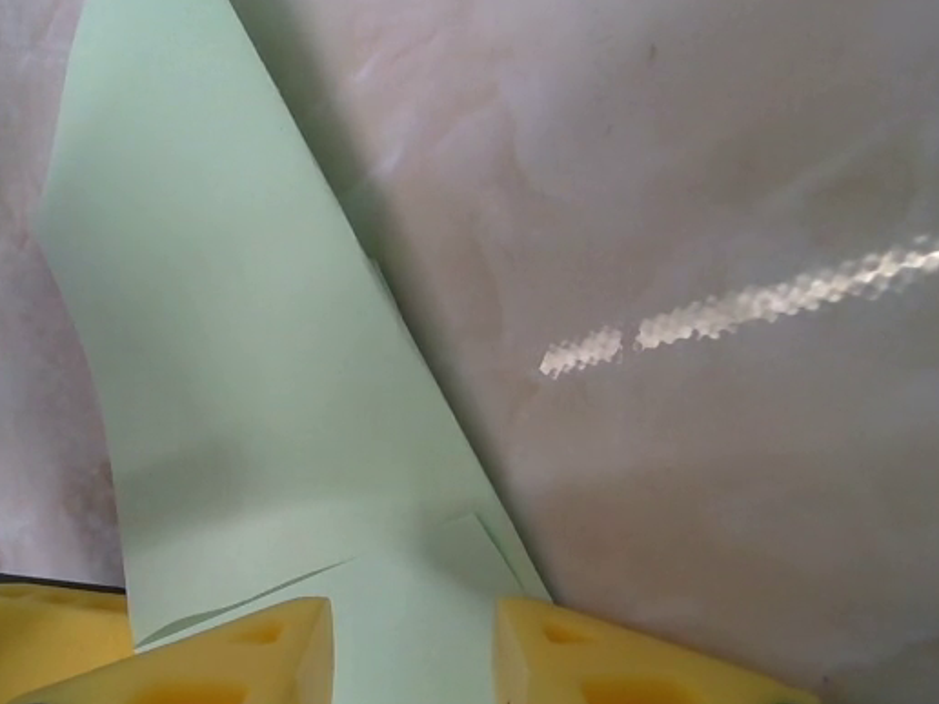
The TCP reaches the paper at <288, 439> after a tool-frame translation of 0.021m left, 0.008m up and 0.034m forward.
